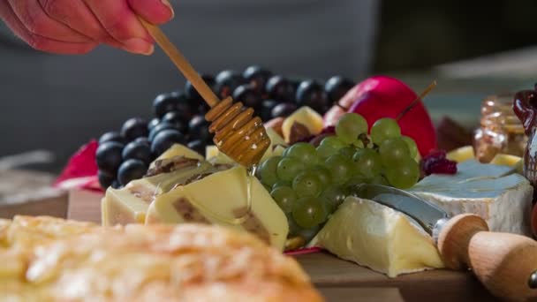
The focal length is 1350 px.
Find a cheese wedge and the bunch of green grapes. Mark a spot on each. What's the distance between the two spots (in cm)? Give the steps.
Cheese wedge: pixel (223, 206), depth: about 79.7 cm
Bunch of green grapes: pixel (338, 169), depth: about 83.1 cm
Gap in the image plane: about 7.3 cm
Depth gap = 83.1 - 79.7 = 3.4 cm
Straight-line distance = sqrt(gap in the image plane^2 + depth gap^2) = sqrt(7.3^2 + 3.4^2) = 8.1 cm
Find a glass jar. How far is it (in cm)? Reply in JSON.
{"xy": [499, 129], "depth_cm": 93.8}
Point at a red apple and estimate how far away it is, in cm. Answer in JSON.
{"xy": [389, 106], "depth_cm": 98.3}
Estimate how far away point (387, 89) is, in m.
0.996
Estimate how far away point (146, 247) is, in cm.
58.5
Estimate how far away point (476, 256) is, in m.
0.745
